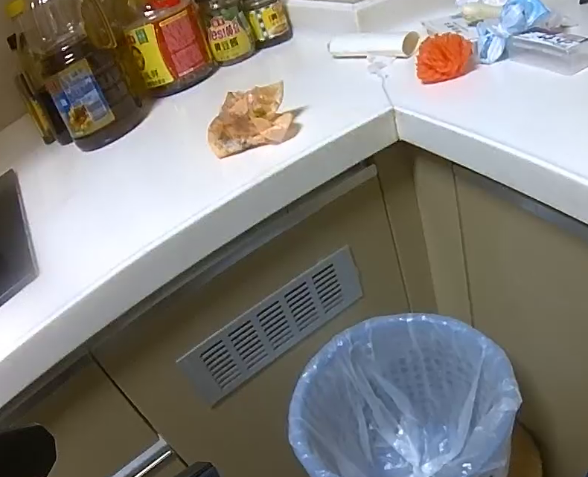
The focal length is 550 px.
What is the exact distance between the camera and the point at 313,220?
579mm

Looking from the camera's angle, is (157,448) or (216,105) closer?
(157,448)

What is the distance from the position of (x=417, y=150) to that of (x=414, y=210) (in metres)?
0.084

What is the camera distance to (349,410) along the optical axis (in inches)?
25.82

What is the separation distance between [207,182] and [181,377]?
0.203 m

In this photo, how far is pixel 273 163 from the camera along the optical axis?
0.522 metres

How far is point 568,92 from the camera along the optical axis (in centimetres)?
48.8

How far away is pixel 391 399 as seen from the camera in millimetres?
676

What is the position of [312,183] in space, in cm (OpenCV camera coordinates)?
(1.7, -5.3, 53.4)

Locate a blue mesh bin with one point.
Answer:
(403, 416)

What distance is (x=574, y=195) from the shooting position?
0.384 metres

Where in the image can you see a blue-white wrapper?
(510, 22)

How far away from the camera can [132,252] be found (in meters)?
0.483

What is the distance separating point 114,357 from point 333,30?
0.543m

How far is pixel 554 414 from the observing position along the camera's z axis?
0.597 m

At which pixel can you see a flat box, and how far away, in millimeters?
(554,46), 516 millimeters

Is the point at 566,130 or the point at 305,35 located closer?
the point at 566,130

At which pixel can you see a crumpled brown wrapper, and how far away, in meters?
(251, 119), 0.534 meters

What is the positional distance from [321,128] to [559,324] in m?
0.311

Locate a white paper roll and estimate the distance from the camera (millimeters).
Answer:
[371,44], 669 millimeters

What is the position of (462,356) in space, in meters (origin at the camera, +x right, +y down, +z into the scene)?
(0.192, 0.134, 0.605)
